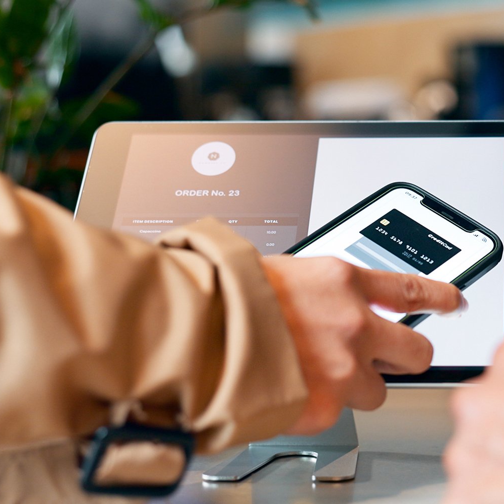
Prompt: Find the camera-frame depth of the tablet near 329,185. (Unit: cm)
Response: 65.2 cm

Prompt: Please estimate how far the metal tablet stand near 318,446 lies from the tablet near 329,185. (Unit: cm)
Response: 13.8 cm

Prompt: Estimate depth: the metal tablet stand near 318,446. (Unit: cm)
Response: 60.8 cm

